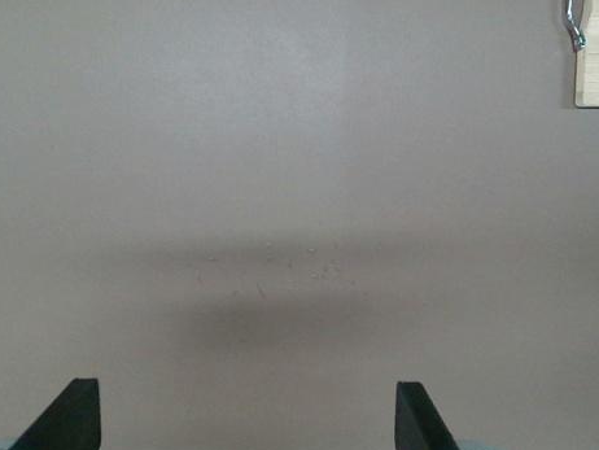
The spot at pixel (193,438) appears at a camera distance of 595 mm.
The distance from the camera to the spot at pixel (114,228) comes out to 549 mm.
The spot at pixel (497,275) and the spot at pixel (114,228) sit about 432 mm from each other.
Straight-line distance, the spot at pixel (348,219) to the spot at pixel (132,223): 238 mm.
Of the spot at pixel (113,84) and the spot at pixel (573,398), the lower depth value goes to the spot at pixel (113,84).
The spot at pixel (348,219) sits 559 mm from the camera.
The spot at pixel (497,275) appears at a camera distance of 577 mm.
